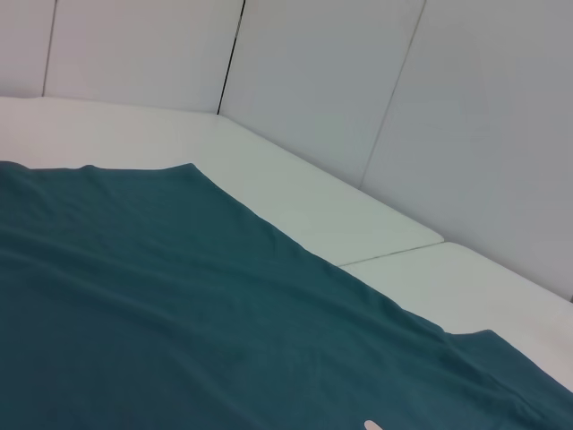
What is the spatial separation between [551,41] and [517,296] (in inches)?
14.05

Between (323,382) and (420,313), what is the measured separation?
0.20 metres

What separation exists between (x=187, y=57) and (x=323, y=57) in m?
0.27

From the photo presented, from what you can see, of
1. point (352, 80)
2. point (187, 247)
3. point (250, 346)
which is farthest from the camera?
point (352, 80)

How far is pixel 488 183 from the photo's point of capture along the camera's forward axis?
839mm

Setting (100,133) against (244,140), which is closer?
(100,133)

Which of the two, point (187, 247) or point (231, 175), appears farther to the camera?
point (231, 175)

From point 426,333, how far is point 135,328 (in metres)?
0.28

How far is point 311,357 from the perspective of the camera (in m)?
0.44

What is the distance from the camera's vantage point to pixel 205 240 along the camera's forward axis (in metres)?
0.59

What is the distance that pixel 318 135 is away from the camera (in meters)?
1.04

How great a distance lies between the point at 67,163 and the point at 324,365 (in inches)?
16.77

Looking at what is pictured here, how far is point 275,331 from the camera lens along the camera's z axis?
0.46 m

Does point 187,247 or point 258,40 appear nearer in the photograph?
point 187,247

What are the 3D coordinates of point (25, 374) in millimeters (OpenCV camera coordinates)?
(-157, 96, 338)

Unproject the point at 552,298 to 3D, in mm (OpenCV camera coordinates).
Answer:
(370, 109, 751)

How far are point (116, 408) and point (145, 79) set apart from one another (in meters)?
0.81

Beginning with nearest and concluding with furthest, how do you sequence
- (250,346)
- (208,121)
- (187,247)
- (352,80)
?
(250,346) → (187,247) → (352,80) → (208,121)

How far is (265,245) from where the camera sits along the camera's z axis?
61.6 centimetres

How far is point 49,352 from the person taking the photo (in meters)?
0.36

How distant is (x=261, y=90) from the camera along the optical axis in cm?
111.2

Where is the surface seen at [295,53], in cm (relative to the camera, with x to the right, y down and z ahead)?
(2.8, -31.7, 104.9)

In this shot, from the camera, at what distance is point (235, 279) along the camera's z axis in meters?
0.53
